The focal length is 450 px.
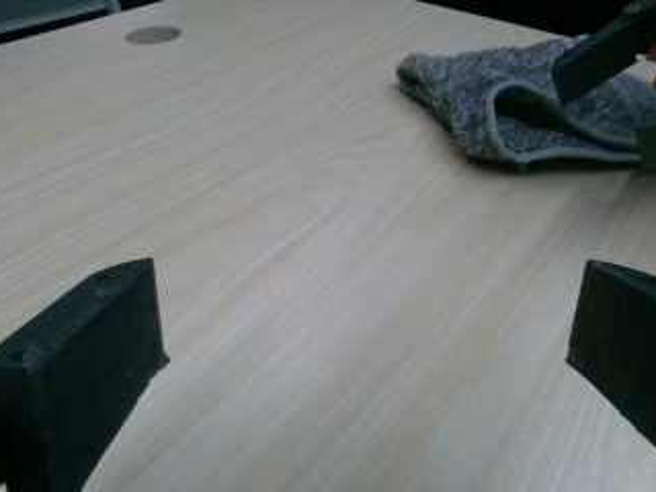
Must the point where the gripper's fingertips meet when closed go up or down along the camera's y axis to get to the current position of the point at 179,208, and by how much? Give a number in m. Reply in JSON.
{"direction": "up", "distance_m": 0.028}

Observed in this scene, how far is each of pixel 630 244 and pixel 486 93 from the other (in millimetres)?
106

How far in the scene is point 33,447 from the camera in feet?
0.195

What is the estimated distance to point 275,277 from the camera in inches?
7.84

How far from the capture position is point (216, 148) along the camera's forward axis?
27.4 cm

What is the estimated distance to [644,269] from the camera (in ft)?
0.669

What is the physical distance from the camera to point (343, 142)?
11.01 inches

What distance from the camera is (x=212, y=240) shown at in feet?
0.709

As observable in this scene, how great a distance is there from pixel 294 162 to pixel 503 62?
6.90 inches

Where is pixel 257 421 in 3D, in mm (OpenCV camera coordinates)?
(-24, 60, 153)

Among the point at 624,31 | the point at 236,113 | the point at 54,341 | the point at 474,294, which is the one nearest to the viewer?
the point at 54,341

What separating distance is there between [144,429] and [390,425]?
0.274 ft

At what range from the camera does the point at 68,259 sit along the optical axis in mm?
207

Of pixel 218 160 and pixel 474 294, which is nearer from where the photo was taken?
pixel 474 294

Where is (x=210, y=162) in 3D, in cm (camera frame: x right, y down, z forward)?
(-7.0, -4.9, 26.4)

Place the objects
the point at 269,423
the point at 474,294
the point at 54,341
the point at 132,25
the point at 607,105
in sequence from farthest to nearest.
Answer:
the point at 132,25
the point at 607,105
the point at 474,294
the point at 269,423
the point at 54,341

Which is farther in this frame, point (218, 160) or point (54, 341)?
point (218, 160)

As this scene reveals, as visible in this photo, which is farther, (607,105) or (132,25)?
(132,25)

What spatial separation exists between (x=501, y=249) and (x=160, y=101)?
253 millimetres

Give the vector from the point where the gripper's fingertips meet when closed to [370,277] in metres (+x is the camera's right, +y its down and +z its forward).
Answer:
(0.010, 0.007, 0.086)

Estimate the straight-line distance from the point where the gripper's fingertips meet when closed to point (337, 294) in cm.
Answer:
8.1

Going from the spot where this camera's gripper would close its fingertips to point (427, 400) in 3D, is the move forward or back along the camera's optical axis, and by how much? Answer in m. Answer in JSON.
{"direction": "forward", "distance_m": 0.044}

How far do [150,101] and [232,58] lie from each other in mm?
90

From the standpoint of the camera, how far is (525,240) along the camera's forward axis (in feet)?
0.711

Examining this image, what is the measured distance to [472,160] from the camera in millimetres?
265

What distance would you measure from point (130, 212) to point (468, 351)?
17.9cm

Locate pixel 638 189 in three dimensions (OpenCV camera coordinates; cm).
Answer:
(17.3, -3.1, 24.6)
